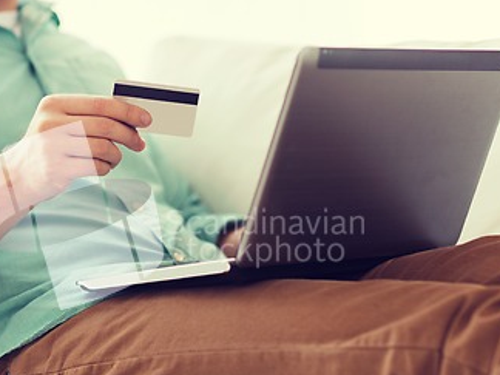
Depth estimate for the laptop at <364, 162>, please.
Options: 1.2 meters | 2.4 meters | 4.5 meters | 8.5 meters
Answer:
1.2 meters
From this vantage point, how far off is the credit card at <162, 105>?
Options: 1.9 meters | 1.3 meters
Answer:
1.3 meters
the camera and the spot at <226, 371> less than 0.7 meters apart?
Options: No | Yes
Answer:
No
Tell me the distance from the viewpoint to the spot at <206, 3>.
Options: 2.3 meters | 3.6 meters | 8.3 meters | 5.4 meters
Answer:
2.3 meters
